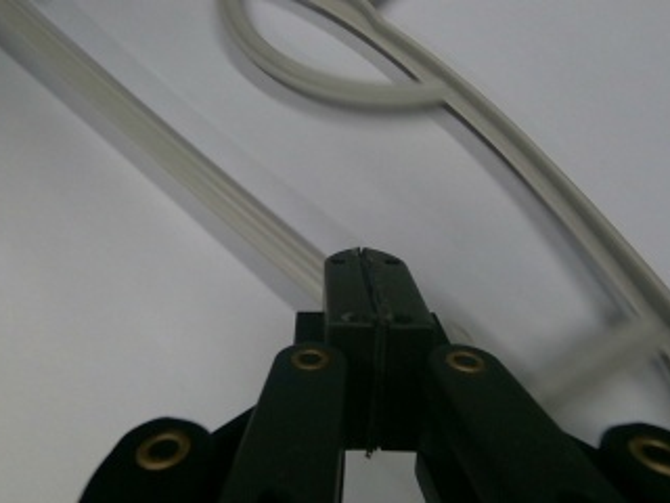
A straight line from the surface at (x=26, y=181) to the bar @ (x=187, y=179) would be 6 centimeters long.
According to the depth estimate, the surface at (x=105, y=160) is 17 centimeters from the camera.
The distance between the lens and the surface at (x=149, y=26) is 19 centimeters.
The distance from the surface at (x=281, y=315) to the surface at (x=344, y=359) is 6 centimeters.
